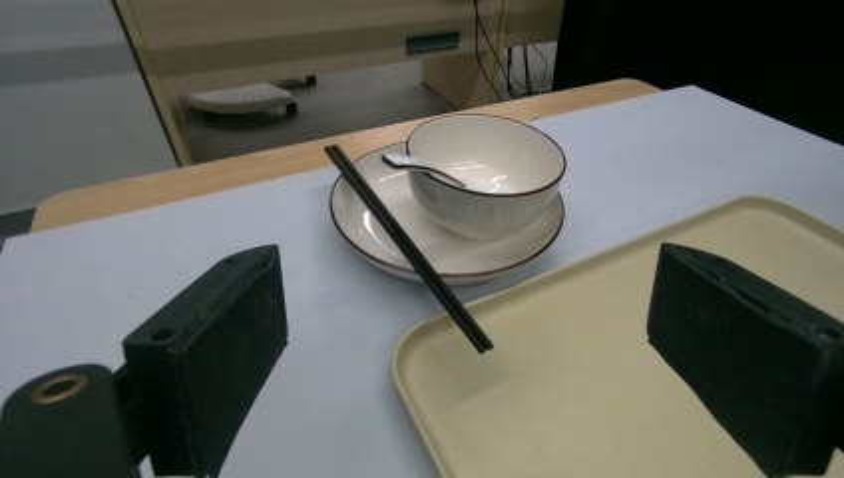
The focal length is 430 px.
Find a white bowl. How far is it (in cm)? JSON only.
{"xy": [494, 152], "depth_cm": 35.6}
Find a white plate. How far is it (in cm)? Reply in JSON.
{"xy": [470, 261], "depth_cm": 31.7}
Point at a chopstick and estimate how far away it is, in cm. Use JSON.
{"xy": [415, 255], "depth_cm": 27.5}
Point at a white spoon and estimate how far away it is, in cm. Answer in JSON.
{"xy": [399, 162], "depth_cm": 26.2}
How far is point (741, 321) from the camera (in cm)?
7.0
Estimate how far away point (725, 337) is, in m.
0.07
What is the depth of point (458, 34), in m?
1.51
